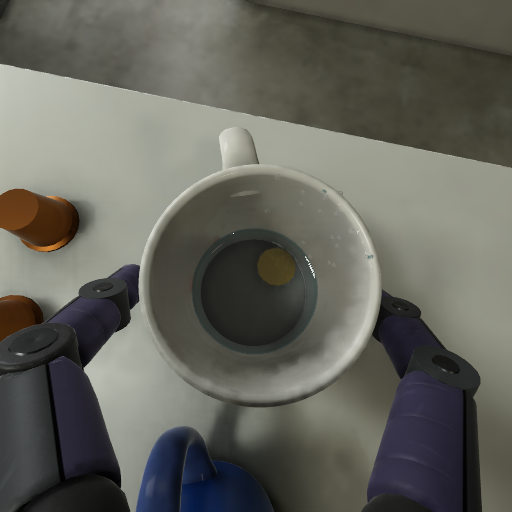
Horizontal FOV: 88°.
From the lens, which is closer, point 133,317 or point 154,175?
point 133,317

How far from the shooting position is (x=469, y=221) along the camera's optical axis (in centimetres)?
19.6

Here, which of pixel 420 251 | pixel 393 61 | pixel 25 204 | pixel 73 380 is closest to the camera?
pixel 73 380

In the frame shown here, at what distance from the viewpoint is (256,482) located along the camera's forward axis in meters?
0.151

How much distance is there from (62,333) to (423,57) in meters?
1.910

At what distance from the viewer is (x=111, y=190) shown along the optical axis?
0.189 m

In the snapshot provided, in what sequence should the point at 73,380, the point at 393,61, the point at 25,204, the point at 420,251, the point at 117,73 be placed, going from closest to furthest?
1. the point at 73,380
2. the point at 25,204
3. the point at 420,251
4. the point at 117,73
5. the point at 393,61

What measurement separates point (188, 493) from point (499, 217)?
10.59 inches

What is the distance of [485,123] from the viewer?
1.306 m

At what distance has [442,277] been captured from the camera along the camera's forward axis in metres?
0.187

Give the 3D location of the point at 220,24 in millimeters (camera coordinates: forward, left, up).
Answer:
(1355, 183, 1191)

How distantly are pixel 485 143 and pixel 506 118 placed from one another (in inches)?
7.76

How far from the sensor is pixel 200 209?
0.335 ft

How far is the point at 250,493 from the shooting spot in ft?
0.448

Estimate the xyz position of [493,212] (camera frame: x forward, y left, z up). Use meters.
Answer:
(0.199, -0.179, 0.033)

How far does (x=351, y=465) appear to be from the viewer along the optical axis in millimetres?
161

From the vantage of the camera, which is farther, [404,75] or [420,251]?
[404,75]

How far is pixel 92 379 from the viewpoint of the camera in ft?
0.539

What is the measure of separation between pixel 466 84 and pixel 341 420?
1847 millimetres

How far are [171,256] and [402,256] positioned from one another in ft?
0.534

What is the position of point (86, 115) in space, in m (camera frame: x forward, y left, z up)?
(0.200, 0.129, 0.107)

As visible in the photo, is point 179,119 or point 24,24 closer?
point 179,119

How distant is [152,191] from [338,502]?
0.762 feet
